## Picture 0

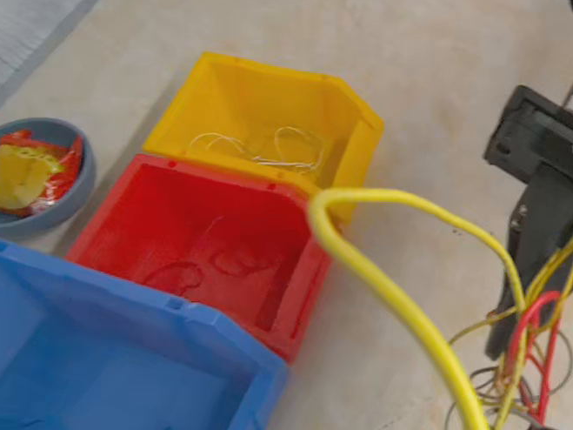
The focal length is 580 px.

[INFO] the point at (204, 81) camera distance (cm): 62.3
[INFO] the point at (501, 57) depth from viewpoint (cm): 65.0
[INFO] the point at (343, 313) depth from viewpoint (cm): 53.1
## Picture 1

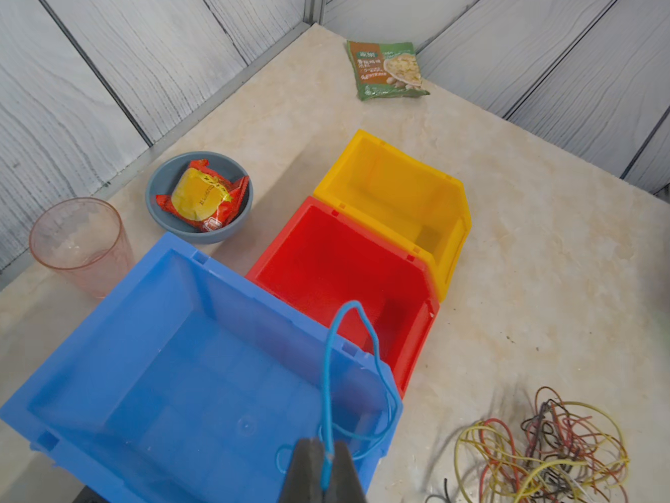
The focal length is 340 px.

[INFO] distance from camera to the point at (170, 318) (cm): 30.6
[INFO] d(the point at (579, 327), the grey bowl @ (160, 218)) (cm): 52.1
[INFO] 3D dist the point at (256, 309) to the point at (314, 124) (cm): 34.8
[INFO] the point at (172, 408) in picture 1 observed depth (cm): 29.6
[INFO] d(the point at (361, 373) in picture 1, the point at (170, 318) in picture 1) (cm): 18.3
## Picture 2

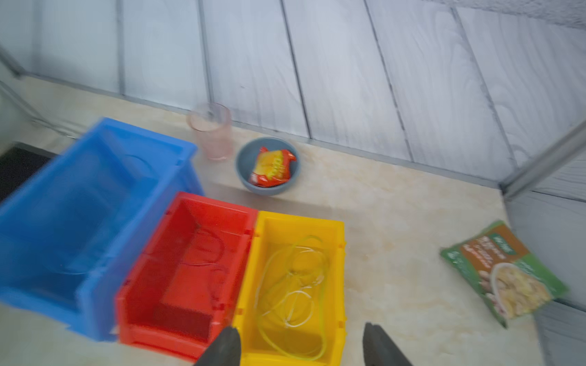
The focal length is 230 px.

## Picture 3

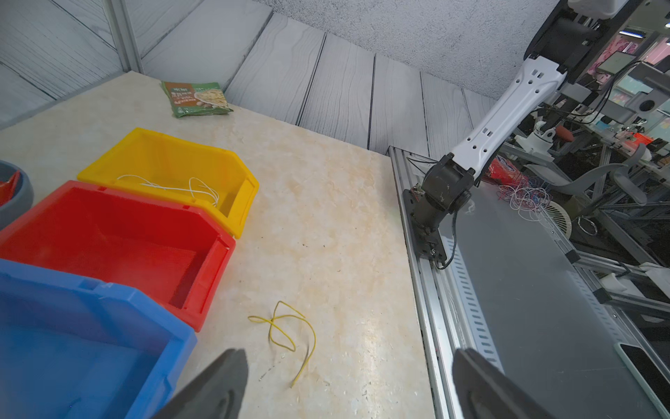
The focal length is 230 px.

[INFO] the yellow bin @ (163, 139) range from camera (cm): 34.6
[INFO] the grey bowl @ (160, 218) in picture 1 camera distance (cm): 36.1
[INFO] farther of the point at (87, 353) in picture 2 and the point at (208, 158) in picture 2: point at (208, 158) in picture 2
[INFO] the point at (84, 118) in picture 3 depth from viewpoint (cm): 42.7
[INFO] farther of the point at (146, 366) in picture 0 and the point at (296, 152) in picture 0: point at (296, 152) in picture 0
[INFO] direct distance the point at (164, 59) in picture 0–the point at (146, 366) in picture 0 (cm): 33.2
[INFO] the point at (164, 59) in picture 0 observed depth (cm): 72.4
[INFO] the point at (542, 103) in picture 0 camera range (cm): 23.0
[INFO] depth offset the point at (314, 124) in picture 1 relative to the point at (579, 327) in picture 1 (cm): 8.1
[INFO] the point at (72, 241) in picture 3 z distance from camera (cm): 26.7
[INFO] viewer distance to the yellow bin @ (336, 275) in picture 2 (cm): 27.2
